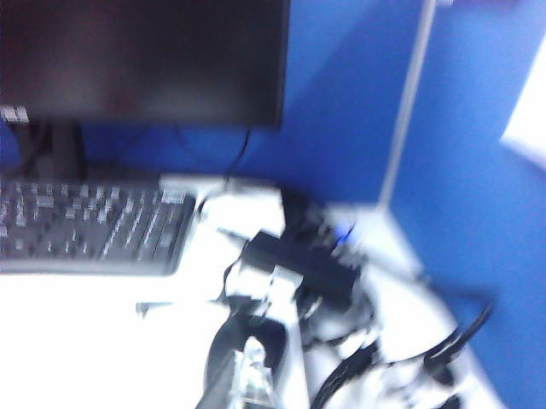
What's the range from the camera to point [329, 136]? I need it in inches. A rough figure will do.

Along the camera's viewing axis, point [329, 136] is 25 in out.

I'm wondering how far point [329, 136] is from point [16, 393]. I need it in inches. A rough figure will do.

The distance of point [16, 393] from point [329, 136] is about 20 in.

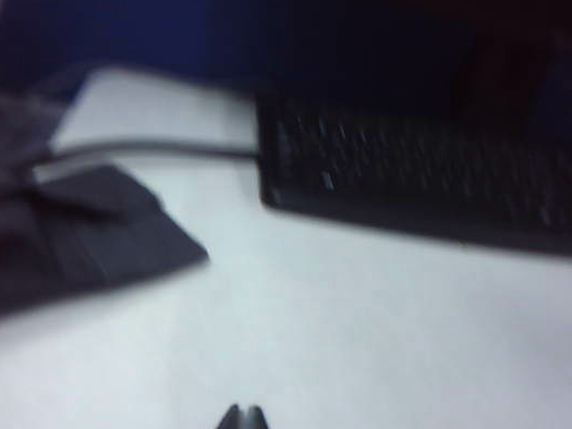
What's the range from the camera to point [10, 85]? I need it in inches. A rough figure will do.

Along the camera's viewing axis, point [10, 85] is 21 in out.

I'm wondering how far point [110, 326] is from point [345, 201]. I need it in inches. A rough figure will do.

The distance of point [345, 201] from point [110, 326] is about 7 in.

